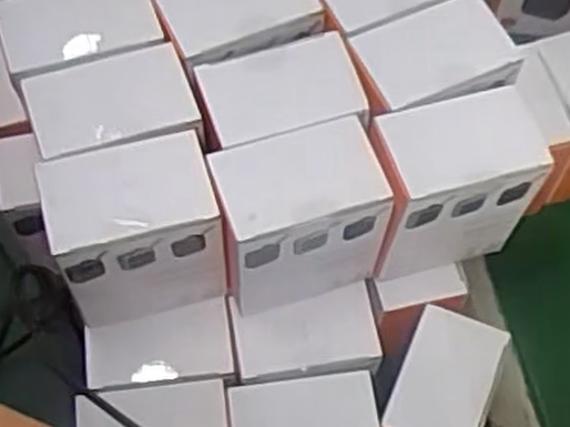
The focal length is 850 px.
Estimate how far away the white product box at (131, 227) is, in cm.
54.1
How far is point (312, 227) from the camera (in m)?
0.520
